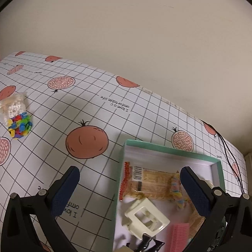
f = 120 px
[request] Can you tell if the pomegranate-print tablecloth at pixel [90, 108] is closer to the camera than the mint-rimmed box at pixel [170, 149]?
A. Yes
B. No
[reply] B
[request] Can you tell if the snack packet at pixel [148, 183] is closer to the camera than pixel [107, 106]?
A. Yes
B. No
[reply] A
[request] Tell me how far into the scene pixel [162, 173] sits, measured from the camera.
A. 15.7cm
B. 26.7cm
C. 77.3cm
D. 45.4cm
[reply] A
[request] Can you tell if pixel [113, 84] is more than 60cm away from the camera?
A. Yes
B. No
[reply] B
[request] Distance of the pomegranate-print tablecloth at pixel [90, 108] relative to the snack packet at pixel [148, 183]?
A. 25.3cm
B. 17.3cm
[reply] B
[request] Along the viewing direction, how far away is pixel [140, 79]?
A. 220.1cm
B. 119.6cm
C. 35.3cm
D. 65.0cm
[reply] C
